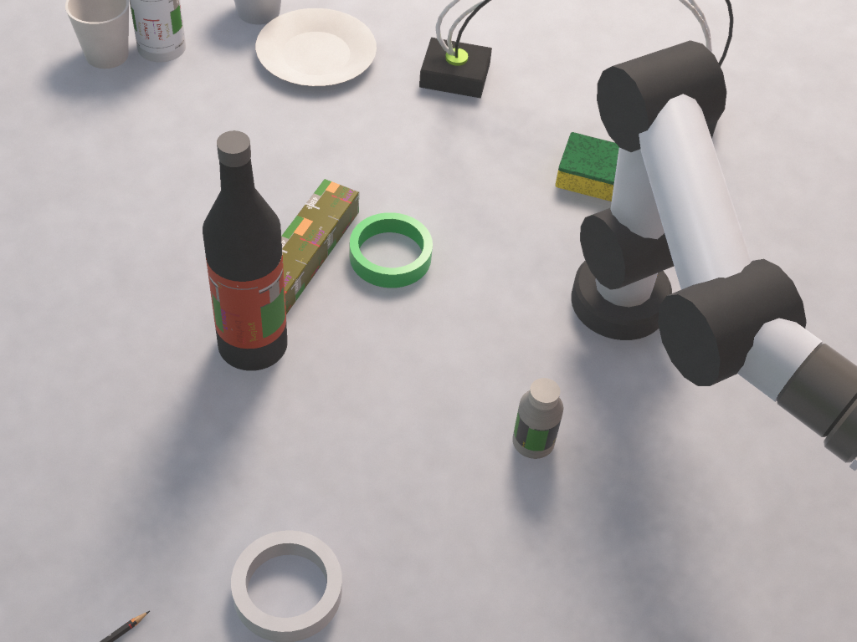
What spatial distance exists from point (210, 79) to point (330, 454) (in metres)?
0.60

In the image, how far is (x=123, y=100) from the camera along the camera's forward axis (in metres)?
1.55

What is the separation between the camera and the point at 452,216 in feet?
4.79

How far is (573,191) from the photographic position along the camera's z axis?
1.49m

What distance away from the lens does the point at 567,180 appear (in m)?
1.48

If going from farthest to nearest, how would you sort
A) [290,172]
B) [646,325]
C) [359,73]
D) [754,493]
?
[359,73] > [290,172] > [646,325] > [754,493]

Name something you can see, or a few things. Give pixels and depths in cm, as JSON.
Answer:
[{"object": "cup", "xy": [101, 36], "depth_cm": 153.7}]

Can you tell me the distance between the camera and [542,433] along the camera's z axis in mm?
1216

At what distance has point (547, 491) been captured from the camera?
1230 mm

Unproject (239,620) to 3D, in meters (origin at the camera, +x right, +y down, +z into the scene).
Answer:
(-0.176, 0.280, 1.126)

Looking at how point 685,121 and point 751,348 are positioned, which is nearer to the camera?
point 751,348

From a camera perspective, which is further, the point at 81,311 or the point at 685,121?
the point at 81,311

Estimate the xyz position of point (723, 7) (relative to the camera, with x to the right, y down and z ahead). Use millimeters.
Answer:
(426, -454, 1745)

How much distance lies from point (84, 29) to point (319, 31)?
1.029ft

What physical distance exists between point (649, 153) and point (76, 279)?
25.98 inches

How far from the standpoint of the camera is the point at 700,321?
1.00m

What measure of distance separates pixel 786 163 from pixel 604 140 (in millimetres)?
234

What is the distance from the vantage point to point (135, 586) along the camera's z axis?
1142 millimetres
